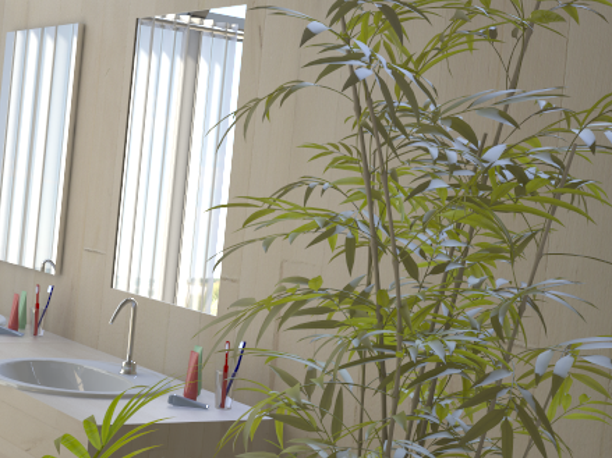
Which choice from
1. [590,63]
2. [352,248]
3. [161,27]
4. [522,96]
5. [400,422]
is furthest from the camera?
[161,27]

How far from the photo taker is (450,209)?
1796 mm

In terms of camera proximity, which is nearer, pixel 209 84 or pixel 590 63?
pixel 590 63

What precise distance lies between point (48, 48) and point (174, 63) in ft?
2.95

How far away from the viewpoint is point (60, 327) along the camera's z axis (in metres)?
4.22

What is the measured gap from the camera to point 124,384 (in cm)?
341

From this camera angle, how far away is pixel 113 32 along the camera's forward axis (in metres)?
4.03

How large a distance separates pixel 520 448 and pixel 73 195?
2.21 m

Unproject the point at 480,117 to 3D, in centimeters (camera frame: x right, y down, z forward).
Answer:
(37, -24, 259)

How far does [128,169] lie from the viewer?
3.89 metres

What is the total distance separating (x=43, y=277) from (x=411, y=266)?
2787mm

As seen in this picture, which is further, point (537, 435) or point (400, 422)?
point (400, 422)

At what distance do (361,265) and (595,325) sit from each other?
72 centimetres

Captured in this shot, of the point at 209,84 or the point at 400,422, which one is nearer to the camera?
the point at 400,422

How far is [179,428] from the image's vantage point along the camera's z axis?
294 centimetres

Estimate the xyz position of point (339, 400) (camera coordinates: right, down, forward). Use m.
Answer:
(0.06, 0.28, 2.06)

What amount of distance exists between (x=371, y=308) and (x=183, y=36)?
1.98 meters

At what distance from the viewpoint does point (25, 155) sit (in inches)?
177

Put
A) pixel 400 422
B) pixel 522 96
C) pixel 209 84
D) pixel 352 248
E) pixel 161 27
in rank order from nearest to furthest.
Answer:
pixel 522 96 < pixel 400 422 < pixel 352 248 < pixel 209 84 < pixel 161 27

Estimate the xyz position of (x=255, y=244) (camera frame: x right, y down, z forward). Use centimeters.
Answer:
(-13, 4, 326)

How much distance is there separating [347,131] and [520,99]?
1.39 m

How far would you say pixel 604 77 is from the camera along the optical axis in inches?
91.5

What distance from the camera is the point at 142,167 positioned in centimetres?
381
